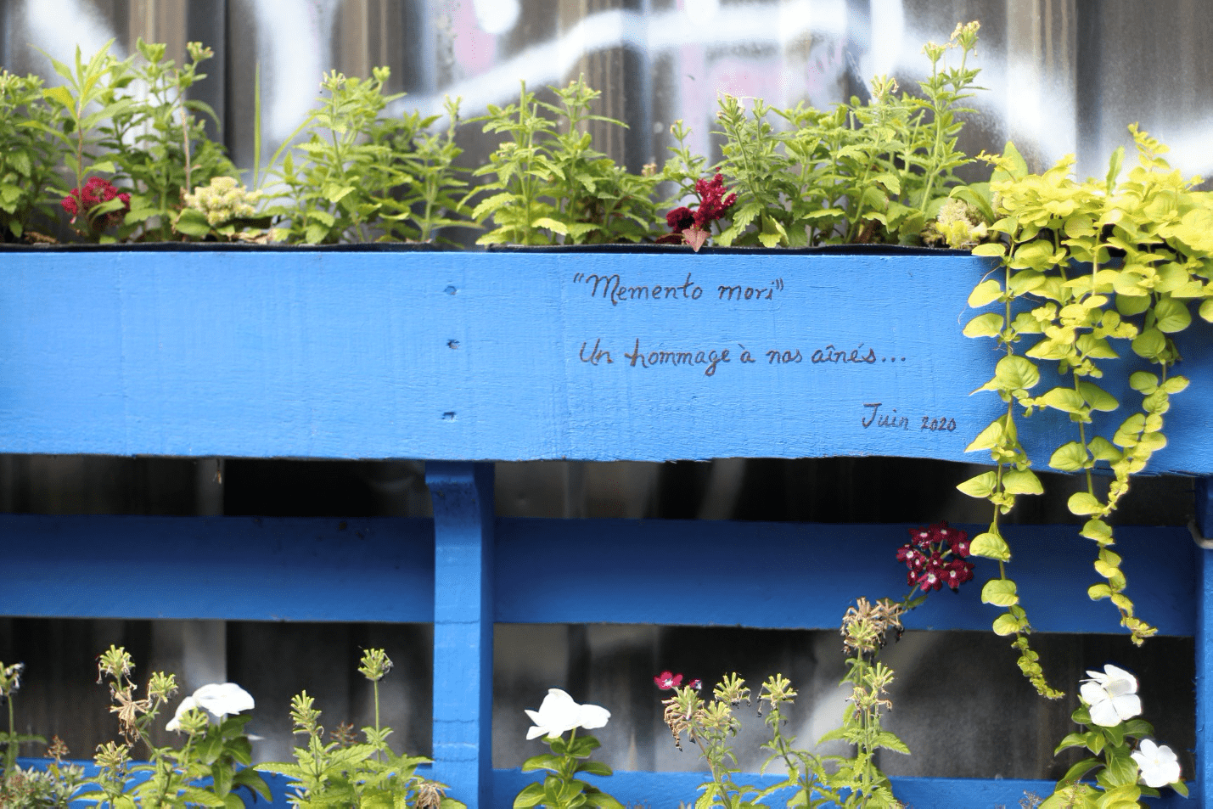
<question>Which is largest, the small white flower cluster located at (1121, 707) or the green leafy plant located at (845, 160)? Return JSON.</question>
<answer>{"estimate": "green leafy plant"}</answer>
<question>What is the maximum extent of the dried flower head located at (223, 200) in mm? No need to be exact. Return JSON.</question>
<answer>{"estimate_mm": 52}</answer>
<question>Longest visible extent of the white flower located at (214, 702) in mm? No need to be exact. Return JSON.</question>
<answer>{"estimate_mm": 59}</answer>
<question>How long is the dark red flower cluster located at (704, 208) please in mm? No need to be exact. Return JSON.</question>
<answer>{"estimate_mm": 43}</answer>
